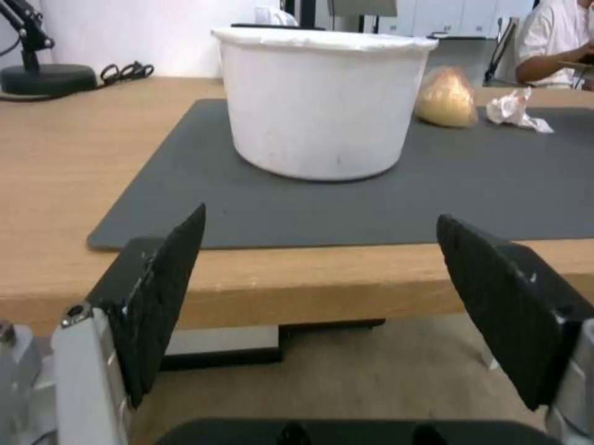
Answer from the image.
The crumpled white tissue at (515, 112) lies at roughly 0.446 meters from the camera.
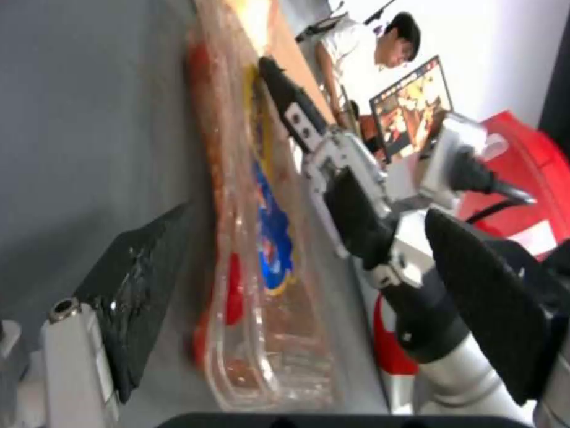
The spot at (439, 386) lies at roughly 0.199 meters from the camera.
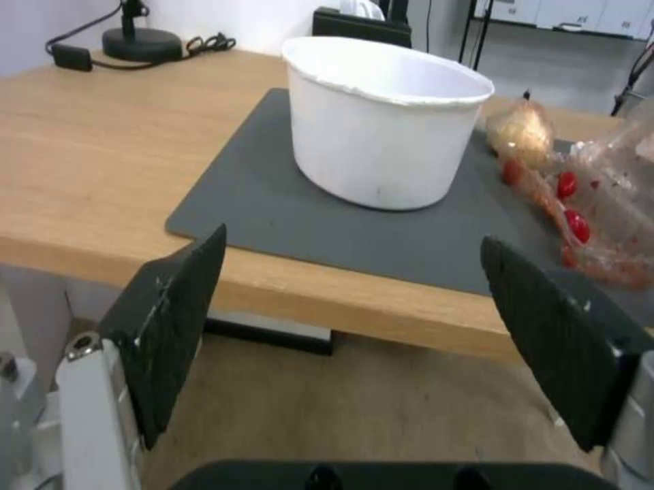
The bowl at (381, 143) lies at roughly 0.293 meters from the camera.
